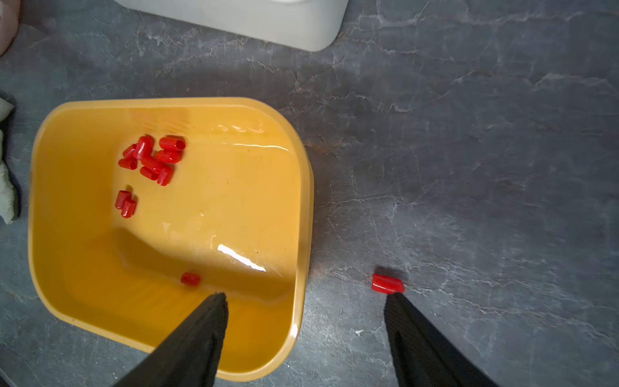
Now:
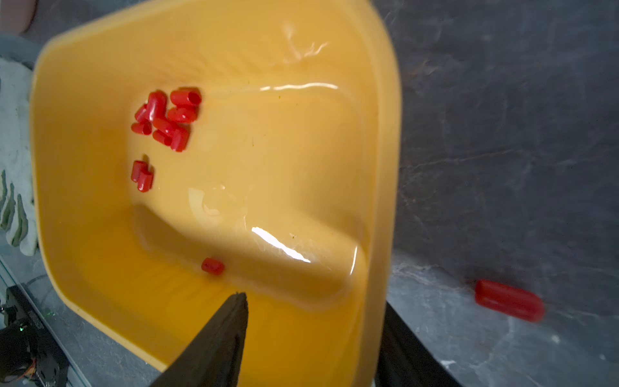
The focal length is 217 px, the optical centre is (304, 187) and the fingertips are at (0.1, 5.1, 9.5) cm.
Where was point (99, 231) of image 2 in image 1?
[82, 253]
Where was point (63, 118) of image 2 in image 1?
[61, 158]
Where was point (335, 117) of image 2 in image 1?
[288, 169]
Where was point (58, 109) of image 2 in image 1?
[58, 151]
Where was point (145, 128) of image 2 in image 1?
[132, 164]
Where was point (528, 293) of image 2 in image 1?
[398, 280]
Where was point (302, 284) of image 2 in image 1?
[262, 287]
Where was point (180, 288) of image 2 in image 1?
[161, 298]
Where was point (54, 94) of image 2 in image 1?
[56, 140]
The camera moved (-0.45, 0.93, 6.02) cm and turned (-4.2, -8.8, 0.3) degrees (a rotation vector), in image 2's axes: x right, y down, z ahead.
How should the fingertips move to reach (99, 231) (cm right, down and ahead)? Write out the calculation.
Match in image 1: (82, 253)
Lens distortion: small
Without the rotation = (82, 253) rotated by (4.2, 8.8, -0.3) degrees = (145, 230)
Parallax in x = 145 - 99 = 46 px
Pixels from centre = 145 - 304 = -159 px
Depth = (focal length · move right - pixels from centre · move ahead) / parallax = (217 · (-0.45) - (-159) · 6.02) / 46 = (-97.65 - (-957.18)) / 46 = 859.53 / 46 = 18.7 cm
Right of the camera ≈ -17.8 cm
Down from the camera ≈ 3.6 cm
Offset = (right, down, depth) - fingertips = (-17.8, 3.6, 18.7) - (0.1, 5.1, 9.5) = (-17.9, -1.5, 9.2) cm
Is that point where the fingertips would close? no
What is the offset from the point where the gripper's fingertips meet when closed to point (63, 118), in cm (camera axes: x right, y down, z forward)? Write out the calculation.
Match in image 1: (61, 158)
Lens distortion: small
Without the rotation = (61, 158) rotated by (4.2, 8.8, -0.3) degrees = (123, 148)
Parallax in x = 123 - 63 = 60 px
Pixels from centre = 123 - 304 = -181 px
Depth = (focal length · move right - pixels from centre · move ahead) / parallax = (217 · (-0.45) - (-181) · 6.02) / 60 = (-97.65 - (-1089.62)) / 60 = 991.97 / 60 = 16.5 cm
Right of the camera ≈ -18.5 cm
Down from the camera ≈ -4.9 cm
Offset = (right, down, depth) - fingertips = (-18.5, -4.9, 16.5) - (0.1, 5.1, 9.5) = (-18.6, -10.0, 7.0) cm
Is that point where the fingertips would close? no
